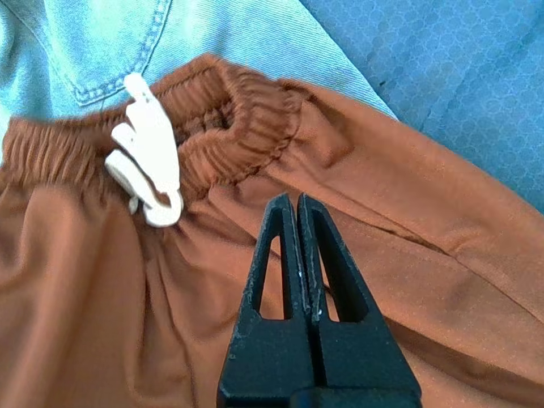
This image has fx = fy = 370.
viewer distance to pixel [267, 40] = 0.247 m
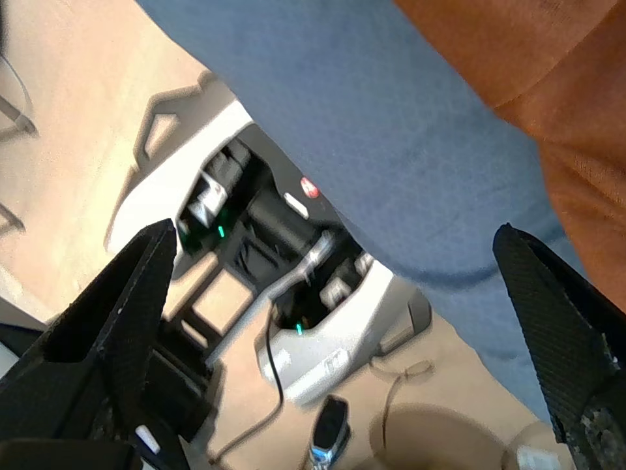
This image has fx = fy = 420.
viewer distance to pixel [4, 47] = 1.250 m
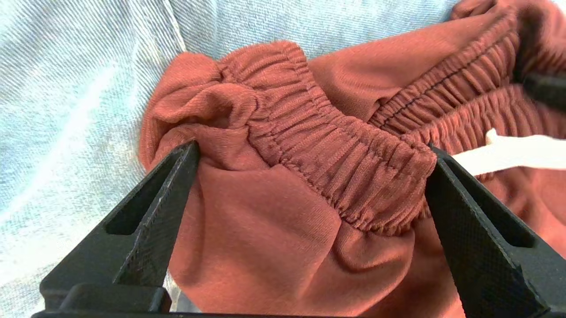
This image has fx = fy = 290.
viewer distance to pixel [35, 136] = 0.123 m
